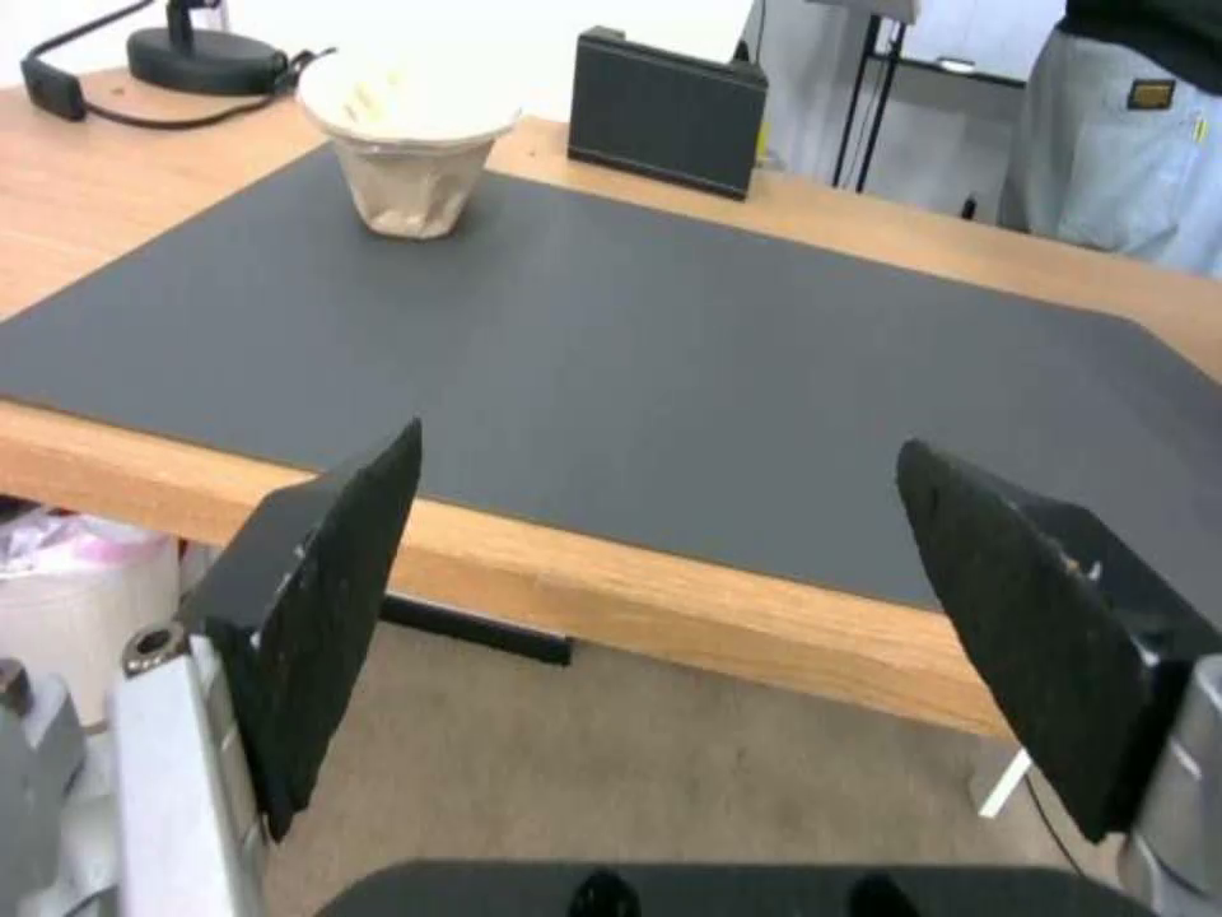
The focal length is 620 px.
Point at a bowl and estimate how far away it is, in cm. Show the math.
Pixel: (401, 150)
Endpoints: (302, 74), (477, 177)
Size in the image = √((477 − 302)² + (177 − 74)²) = 203 px
Real size ≈ 12.2 cm
Distance from the camera = focal length × real size / size in the image = 620 × 12.2 / 203 = 37.3 cm
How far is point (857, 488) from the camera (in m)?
0.30
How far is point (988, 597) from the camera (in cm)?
10.0
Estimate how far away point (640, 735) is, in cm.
122.8
